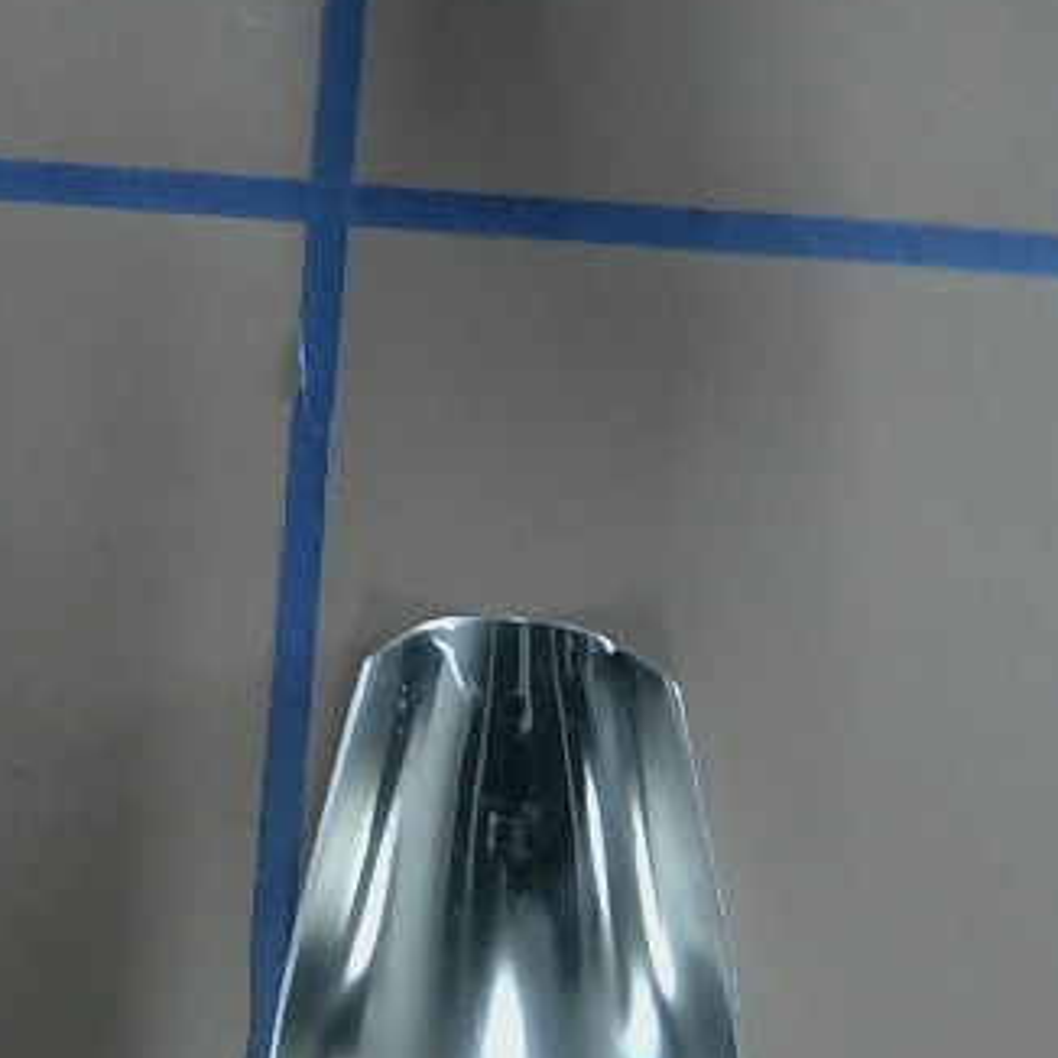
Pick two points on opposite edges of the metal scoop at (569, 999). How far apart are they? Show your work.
True span ≈ 10.0 cm
Edges: (280, 999), (735, 999)
Span in the image = 735 − 280 = 455 px
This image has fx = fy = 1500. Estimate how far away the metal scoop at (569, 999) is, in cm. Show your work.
Distance from the camera = focal length × true span ÷ span in the image = 1500 × 10.0 ÷ 455 = 33.0 cm
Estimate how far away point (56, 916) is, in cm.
35.2
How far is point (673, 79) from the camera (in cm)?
35.8
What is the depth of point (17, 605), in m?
0.35
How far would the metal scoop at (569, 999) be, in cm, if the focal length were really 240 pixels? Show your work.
Distance from the camera = focal length × true span ÷ span in the image = 240 × 10.0 ÷ 455 = 5.3 cm
